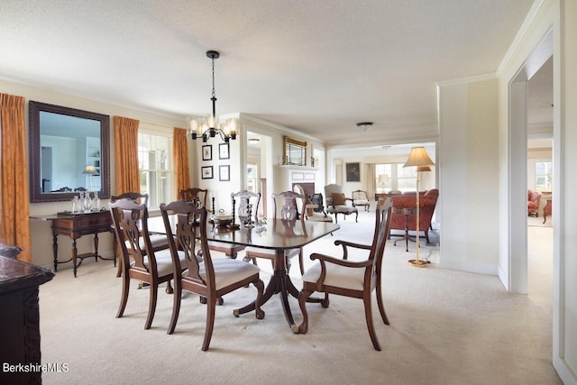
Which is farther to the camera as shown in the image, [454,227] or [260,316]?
[454,227]

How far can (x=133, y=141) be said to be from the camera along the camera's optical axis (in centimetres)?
466

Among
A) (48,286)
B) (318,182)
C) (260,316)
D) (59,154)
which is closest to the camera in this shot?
(260,316)

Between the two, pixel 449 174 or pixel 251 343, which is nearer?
pixel 251 343

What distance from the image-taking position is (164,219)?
202 cm

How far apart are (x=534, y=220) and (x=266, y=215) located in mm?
6930

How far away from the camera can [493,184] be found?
11.3 ft

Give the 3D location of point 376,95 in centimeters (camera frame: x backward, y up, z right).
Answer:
(-437, 143, 129)

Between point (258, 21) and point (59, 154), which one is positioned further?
point (59, 154)

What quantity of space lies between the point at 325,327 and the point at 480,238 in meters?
2.43

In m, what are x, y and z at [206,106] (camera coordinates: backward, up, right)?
(-4.89, 1.41, -1.36)

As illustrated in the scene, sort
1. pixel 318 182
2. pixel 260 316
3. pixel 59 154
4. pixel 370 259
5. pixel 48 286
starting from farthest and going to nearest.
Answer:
pixel 318 182, pixel 59 154, pixel 48 286, pixel 260 316, pixel 370 259

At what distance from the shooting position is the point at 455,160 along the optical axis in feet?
11.9

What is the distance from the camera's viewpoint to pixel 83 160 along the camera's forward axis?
411 cm

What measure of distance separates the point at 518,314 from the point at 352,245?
4.90ft

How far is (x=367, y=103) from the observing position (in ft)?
15.8

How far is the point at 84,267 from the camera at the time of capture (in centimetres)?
394

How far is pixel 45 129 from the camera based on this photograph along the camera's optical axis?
147 inches

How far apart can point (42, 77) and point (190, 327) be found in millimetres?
3385

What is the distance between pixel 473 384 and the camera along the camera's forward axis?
163 cm

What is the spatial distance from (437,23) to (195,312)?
311 cm

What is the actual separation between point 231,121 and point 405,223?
365 cm

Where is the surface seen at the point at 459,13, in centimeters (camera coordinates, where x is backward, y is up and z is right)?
(-223, 134, 128)
